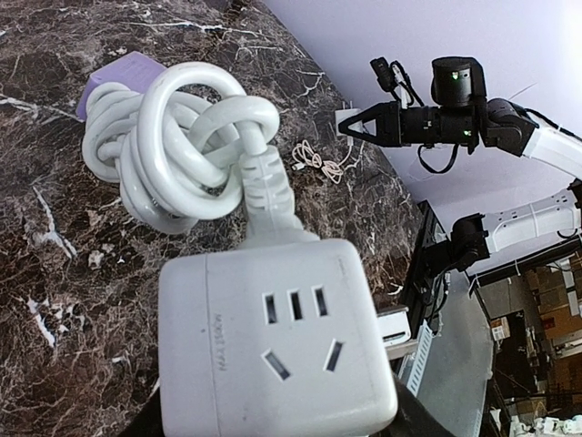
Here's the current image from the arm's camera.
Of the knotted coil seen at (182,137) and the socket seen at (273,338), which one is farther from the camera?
In terms of distance to the camera, between the socket seen at (273,338) and the knotted coil seen at (182,137) the larger belongs to the knotted coil.

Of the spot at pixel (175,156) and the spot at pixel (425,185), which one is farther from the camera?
In terms of distance to the camera, between the spot at pixel (425,185) and the spot at pixel (175,156) the larger belongs to the spot at pixel (425,185).

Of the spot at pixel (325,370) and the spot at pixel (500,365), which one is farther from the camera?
In terms of distance to the camera, between the spot at pixel (500,365) and the spot at pixel (325,370) the larger belongs to the spot at pixel (500,365).

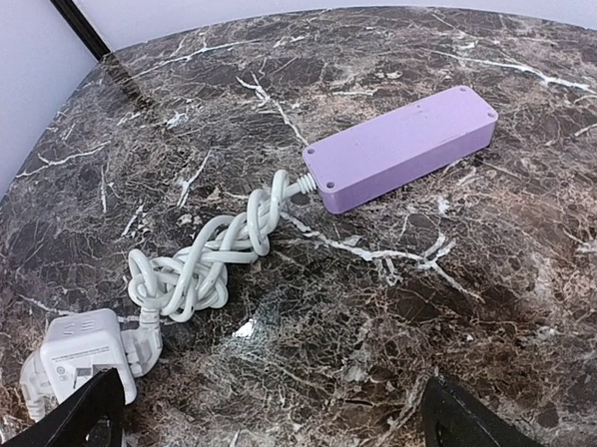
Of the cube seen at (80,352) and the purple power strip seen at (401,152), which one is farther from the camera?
In terms of distance to the camera, between the purple power strip seen at (401,152) and the cube seen at (80,352) the larger belongs to the purple power strip.

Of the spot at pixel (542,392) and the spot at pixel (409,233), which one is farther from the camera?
In terms of distance to the camera, between the spot at pixel (409,233) and the spot at pixel (542,392) the larger belongs to the spot at pixel (409,233).

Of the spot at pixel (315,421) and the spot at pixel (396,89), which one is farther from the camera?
In terms of distance to the camera, between the spot at pixel (396,89) and the spot at pixel (315,421) the larger belongs to the spot at pixel (396,89).

